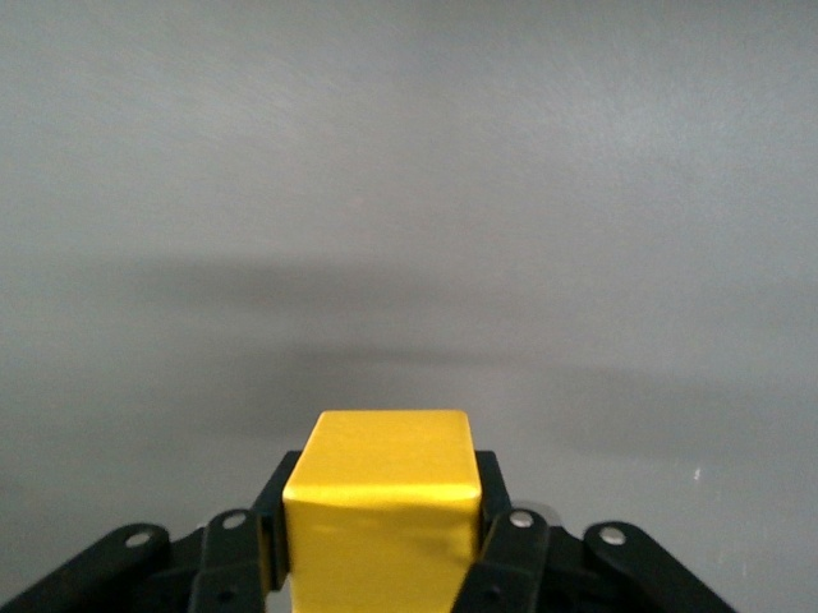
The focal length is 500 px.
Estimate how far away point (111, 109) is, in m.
0.291
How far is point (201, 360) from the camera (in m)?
0.332
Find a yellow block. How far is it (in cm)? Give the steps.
Pixel: (381, 492)
Edges: (285, 511), (478, 511)
Span in pixels = 478 - 285 = 193 px
True span: about 4.6 cm
Depth = focal length * true span / span in pixels = 500 * 4.6 / 193 = 11.9 cm
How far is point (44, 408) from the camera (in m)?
0.350
